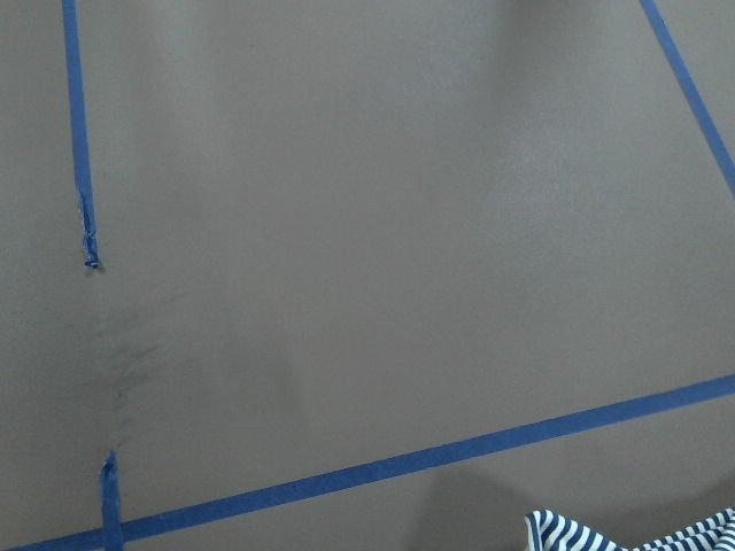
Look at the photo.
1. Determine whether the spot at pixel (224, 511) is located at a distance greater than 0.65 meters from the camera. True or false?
false
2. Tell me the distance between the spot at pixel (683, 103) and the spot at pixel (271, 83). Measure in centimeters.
27.2 centimeters
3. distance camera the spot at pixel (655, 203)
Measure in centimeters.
32.9 centimeters
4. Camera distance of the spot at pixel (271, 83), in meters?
0.357 meters
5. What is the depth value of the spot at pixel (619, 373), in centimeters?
29.9 centimeters
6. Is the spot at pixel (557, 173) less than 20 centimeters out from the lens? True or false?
false
